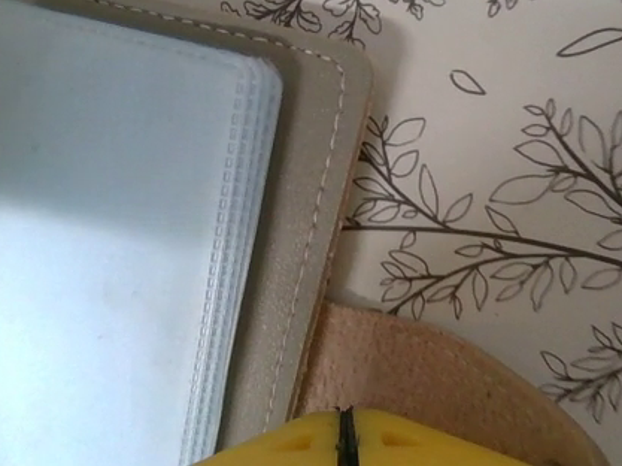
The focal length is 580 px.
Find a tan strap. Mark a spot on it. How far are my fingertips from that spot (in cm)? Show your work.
Where the fingertips would meet: at (347, 436), depth ≈ 9.3 cm
Tan strap: at (376, 360), depth ≈ 9.5 cm
Ahead = object depth − fingertip depth = 9.5 − 9.3 = 0.2 cm
Right of the fingertips ≈ 0.5 cm
Down from the fingertips ≈ -1.2 cm
Total distance = √(ahead² + right² + down²) = √(0.2² + 0.5² + (-1.2)²) = 1.3 cm
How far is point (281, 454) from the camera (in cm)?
7.4
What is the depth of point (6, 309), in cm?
10.3
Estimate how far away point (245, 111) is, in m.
0.09
